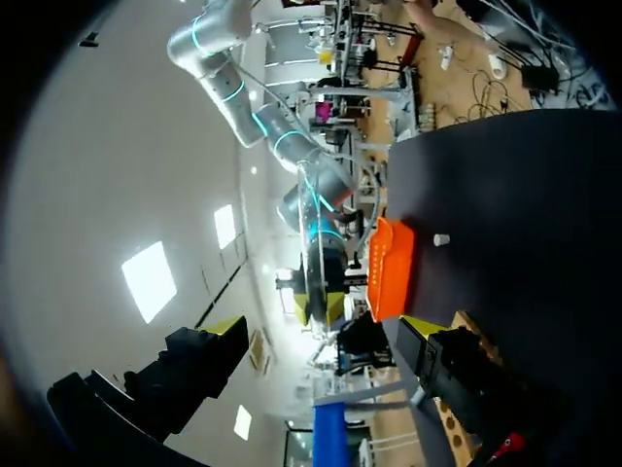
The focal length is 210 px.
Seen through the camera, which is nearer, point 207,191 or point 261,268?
point 207,191

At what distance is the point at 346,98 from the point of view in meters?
3.585

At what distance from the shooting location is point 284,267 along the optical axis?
5.876m

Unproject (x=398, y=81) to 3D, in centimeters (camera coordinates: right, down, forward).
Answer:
(84.0, -175.5, 159.7)

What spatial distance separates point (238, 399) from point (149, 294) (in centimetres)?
258.0

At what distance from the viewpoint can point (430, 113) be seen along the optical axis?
1.366 metres

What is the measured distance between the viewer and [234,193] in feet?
11.530

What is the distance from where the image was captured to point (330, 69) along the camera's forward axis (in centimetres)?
378.4

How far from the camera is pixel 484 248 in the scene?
232 mm

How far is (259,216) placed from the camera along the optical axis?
460.4 cm

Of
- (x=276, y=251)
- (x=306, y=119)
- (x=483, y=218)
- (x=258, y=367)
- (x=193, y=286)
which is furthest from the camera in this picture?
(x=276, y=251)

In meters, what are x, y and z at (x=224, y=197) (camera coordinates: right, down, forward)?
(-1.599, -0.762, 3.119)

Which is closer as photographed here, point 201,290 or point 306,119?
point 201,290

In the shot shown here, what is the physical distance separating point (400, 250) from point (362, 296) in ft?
4.558

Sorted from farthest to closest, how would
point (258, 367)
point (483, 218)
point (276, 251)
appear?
point (276, 251), point (258, 367), point (483, 218)

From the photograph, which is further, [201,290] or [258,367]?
[258,367]

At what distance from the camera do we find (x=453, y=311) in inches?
12.21

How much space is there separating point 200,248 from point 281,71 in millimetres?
5157

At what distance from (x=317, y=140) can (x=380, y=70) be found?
2.655 meters

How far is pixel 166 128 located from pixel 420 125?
2.647 m

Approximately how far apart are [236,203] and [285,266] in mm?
2725

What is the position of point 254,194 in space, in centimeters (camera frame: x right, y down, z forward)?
(-147.4, -109.4, 429.7)

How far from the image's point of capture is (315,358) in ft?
8.534
